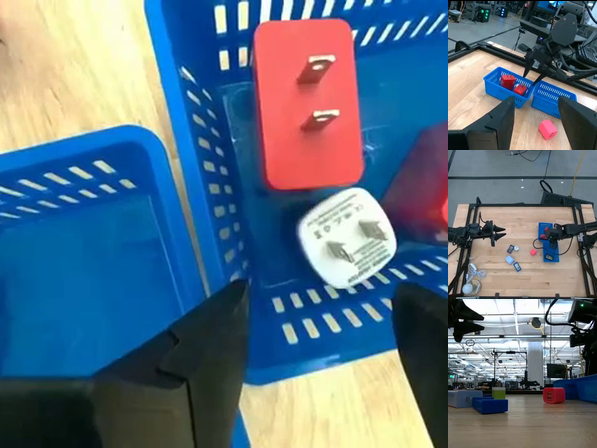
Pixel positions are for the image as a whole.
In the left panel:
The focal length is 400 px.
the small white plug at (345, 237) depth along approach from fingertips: 0.021 m
